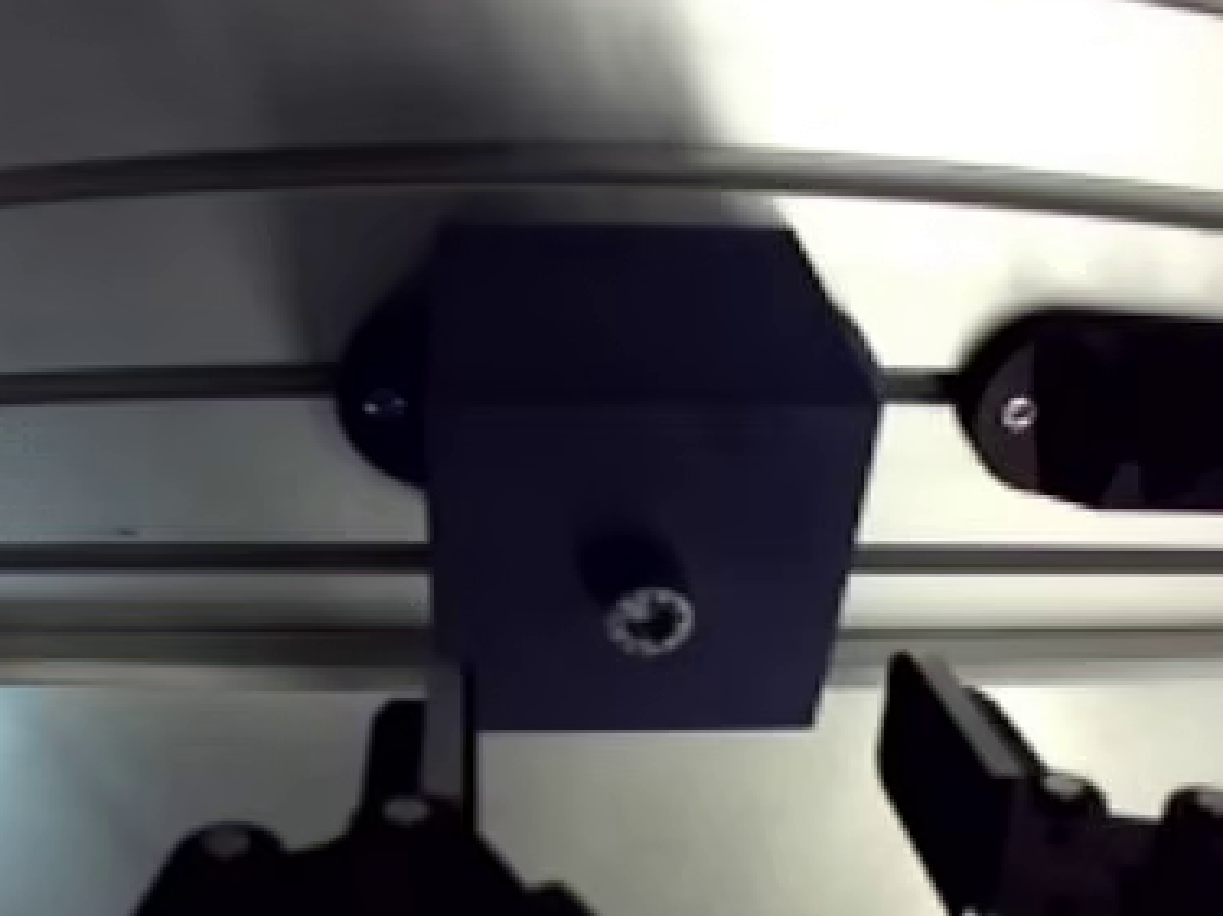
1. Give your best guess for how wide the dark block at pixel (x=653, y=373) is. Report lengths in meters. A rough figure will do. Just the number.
0.07
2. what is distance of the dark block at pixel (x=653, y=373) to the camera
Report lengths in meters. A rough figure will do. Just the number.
0.20
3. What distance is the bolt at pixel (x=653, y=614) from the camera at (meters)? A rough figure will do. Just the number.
0.22
